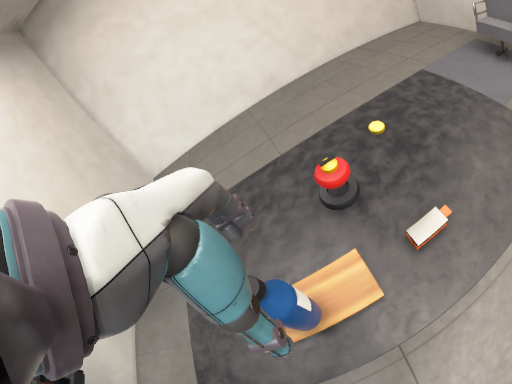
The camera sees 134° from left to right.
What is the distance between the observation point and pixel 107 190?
247.1 centimetres

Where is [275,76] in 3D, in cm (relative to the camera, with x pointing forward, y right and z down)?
(324.8, 32.0, -189.6)

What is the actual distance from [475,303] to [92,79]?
186.51 inches

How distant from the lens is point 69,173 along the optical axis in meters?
1.933

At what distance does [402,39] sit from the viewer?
2.578 meters

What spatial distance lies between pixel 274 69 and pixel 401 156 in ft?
10.770

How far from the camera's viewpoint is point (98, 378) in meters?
0.977

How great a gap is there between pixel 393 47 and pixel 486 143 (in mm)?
3524

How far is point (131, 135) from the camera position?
3214mm

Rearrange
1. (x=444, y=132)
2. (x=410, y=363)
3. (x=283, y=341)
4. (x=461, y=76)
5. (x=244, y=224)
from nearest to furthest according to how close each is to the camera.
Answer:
(x=283, y=341) → (x=244, y=224) → (x=444, y=132) → (x=410, y=363) → (x=461, y=76)

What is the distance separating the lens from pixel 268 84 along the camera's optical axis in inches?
130.34

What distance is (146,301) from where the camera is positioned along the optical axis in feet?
0.231

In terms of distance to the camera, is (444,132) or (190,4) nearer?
(444,132)

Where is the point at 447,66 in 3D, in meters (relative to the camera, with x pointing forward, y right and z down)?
(1.650, 2.377, -1.558)

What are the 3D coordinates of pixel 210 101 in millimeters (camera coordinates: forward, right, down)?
(3263, -730, -1452)

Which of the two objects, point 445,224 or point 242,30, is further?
point 242,30

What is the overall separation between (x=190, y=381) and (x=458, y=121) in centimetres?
203.7

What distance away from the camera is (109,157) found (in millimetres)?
2818

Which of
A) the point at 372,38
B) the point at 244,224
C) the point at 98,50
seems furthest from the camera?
the point at 372,38

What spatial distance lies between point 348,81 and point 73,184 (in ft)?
12.055

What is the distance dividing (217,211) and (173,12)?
3.495m

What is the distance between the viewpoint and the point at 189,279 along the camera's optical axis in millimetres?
89

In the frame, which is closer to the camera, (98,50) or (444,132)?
(444,132)
